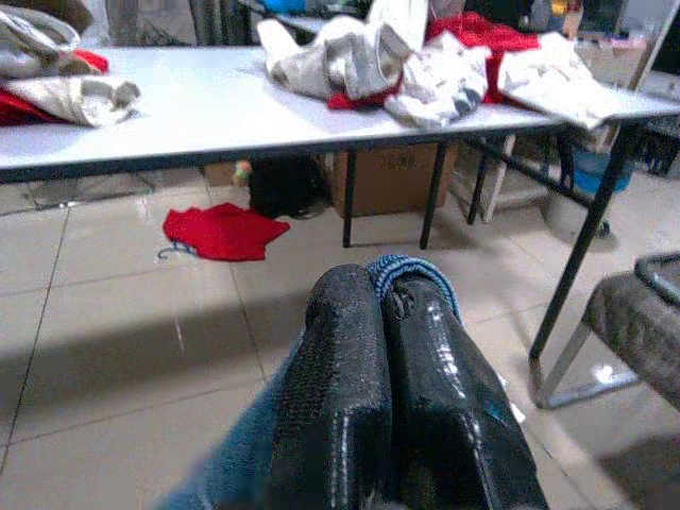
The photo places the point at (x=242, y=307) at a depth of 1.267 meters.
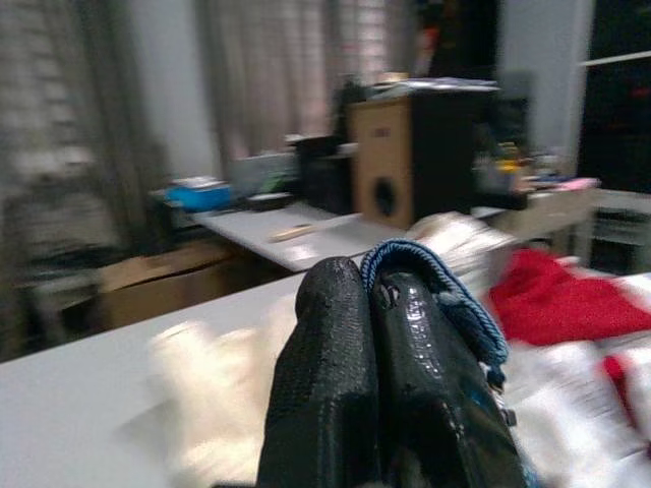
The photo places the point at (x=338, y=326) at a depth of 0.066 meters.
